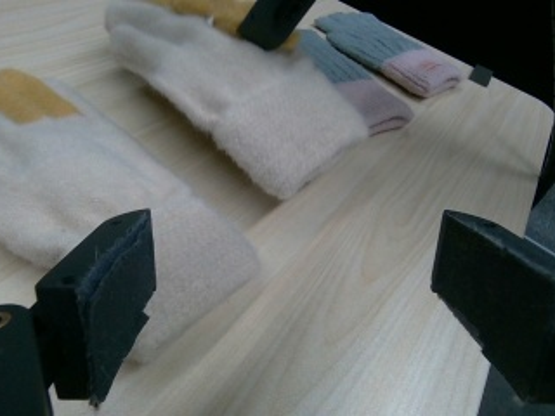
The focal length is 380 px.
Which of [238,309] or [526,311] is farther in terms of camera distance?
[238,309]

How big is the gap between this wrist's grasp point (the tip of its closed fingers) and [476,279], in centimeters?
5.0

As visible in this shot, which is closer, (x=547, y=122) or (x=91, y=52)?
(x=91, y=52)

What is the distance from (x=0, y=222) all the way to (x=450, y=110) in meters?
0.348

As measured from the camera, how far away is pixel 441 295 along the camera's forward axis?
96mm

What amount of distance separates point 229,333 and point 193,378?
0.077ft

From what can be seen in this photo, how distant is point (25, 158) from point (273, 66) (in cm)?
13.1

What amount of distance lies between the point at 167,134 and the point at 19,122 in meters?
0.079

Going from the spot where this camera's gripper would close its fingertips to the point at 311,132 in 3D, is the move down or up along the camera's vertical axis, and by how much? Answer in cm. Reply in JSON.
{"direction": "up", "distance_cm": 4.7}

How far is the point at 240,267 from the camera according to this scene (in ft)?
0.545

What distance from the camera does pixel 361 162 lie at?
262 mm

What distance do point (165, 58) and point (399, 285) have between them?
0.174 meters

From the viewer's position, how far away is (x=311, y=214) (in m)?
0.218

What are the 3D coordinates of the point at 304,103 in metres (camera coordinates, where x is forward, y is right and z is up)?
(0.206, 0.014, 0.057)

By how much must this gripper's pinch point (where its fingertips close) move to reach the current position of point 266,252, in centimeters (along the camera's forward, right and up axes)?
(7.9, -1.1, -1.5)

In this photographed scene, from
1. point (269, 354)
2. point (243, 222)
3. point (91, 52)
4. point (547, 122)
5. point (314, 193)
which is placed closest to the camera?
point (269, 354)

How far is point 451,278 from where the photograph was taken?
0.091 meters

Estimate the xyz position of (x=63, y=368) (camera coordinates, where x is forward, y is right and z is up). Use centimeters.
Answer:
(6.5, -3.8, -2.9)

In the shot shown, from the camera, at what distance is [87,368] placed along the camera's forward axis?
6.5 centimetres

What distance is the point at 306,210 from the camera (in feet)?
0.720

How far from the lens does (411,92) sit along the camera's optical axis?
350mm

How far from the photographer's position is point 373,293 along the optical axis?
0.192 m

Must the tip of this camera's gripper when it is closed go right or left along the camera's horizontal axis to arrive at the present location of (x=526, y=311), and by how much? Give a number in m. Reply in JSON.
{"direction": "right", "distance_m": 0.041}

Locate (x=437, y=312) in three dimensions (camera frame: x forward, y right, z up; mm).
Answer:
(195, 81, -54)

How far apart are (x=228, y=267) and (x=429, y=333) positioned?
0.104m

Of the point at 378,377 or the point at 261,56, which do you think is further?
the point at 261,56

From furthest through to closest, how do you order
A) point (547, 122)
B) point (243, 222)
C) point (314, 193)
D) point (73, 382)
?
point (547, 122) → point (314, 193) → point (243, 222) → point (73, 382)
